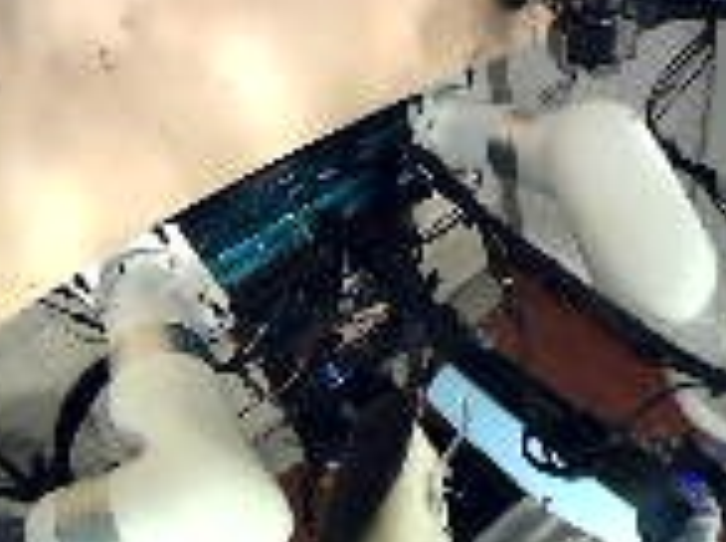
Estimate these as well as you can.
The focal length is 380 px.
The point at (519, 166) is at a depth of 38.4 cm.
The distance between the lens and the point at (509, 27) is 44.1 cm.
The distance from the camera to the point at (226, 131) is 33.6 cm.
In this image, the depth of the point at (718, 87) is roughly 65.3 cm.
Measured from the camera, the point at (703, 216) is 91.5 cm away.
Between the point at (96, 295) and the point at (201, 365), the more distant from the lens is the point at (96, 295).
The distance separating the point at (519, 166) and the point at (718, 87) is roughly 89.2 cm.
